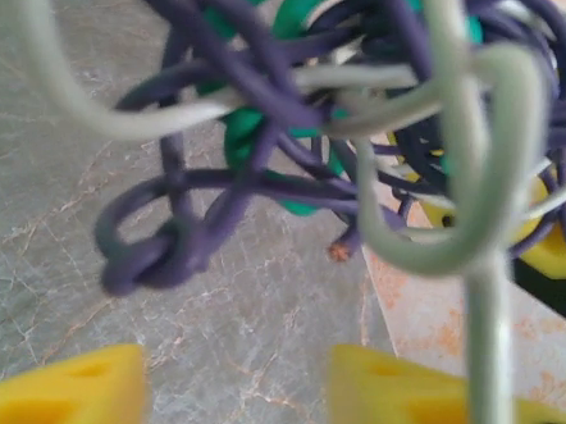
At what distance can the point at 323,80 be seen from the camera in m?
0.08

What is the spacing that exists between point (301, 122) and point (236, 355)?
0.23 m

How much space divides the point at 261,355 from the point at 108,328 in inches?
4.54

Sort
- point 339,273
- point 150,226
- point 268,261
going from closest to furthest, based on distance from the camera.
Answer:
1. point 150,226
2. point 268,261
3. point 339,273

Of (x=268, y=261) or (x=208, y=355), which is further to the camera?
(x=268, y=261)

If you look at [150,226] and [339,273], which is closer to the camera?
[150,226]

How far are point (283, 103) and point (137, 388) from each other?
2.21 inches

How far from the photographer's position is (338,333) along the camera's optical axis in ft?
1.30

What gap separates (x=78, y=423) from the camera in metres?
0.06

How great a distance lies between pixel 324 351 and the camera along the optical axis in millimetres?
374

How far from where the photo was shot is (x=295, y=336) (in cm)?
34.7

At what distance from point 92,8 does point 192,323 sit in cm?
18.4

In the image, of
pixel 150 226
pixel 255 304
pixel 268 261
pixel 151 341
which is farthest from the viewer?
pixel 268 261

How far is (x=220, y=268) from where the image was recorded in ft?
0.99

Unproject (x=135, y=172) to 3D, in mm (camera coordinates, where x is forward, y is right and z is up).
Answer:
(264, -80, 21)

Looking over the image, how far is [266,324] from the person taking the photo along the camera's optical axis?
32.4 centimetres

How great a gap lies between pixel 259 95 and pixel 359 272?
0.40 metres

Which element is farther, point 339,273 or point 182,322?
point 339,273

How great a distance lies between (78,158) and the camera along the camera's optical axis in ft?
0.77

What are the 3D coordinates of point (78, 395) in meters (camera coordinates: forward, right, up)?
(0.070, -0.029, -0.026)

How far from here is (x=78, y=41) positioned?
0.25 metres

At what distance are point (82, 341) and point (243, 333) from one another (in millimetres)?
112

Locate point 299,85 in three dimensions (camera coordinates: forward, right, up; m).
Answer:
(0.080, 0.002, 0.020)
